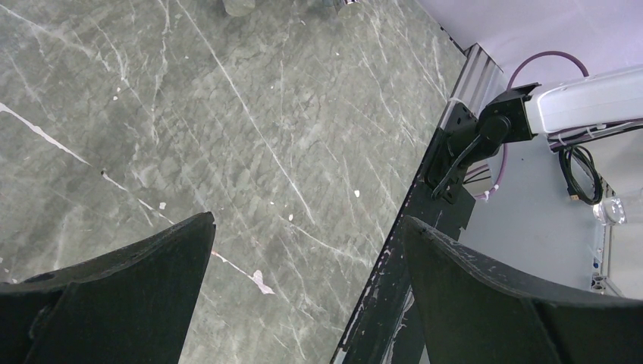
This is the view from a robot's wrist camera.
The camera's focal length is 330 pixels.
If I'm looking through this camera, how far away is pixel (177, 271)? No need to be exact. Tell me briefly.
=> 11 cm or so.
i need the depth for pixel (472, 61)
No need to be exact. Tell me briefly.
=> 68 cm or so.
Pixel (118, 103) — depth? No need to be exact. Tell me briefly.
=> 34 cm or so.
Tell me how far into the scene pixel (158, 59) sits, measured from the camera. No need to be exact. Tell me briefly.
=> Looks like 37 cm.
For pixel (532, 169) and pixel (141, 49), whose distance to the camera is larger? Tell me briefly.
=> Probably pixel (532, 169).
